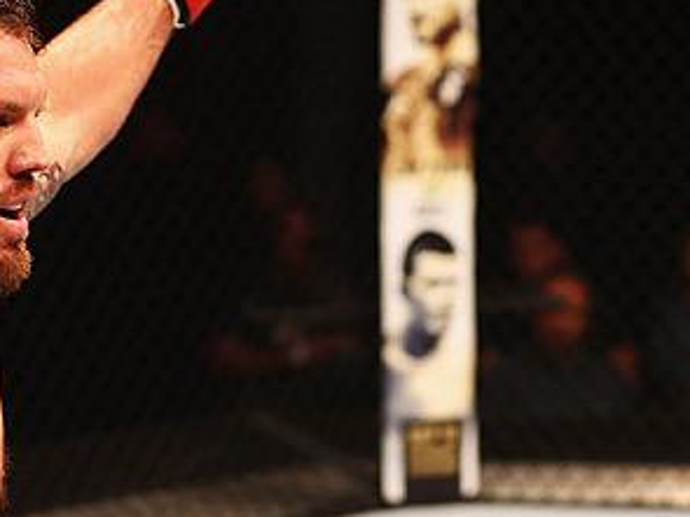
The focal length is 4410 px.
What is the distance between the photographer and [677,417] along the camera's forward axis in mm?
9649

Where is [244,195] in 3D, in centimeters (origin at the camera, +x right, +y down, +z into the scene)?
(-25, -16, 1085)

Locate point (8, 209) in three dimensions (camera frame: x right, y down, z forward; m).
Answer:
(-0.27, -0.04, 3.47)

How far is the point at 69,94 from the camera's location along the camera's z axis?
455 cm

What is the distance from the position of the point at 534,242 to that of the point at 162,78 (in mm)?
997

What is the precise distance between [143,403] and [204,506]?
172 cm

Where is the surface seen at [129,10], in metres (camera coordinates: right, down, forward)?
(-0.23, -0.27, 4.78)

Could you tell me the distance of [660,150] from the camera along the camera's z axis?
38.8ft

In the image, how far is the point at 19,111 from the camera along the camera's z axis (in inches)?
138

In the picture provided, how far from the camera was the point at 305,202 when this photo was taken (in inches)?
375

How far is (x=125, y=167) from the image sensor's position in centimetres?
1045

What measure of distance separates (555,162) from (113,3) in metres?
6.67

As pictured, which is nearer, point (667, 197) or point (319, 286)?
point (319, 286)

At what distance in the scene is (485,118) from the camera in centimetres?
1179

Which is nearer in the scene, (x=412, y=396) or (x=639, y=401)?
(x=412, y=396)

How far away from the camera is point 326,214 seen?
9.40m

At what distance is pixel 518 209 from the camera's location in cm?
1150

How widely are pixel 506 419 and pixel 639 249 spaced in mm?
2067

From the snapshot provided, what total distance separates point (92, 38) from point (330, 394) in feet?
17.2

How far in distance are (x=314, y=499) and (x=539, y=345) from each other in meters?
1.40
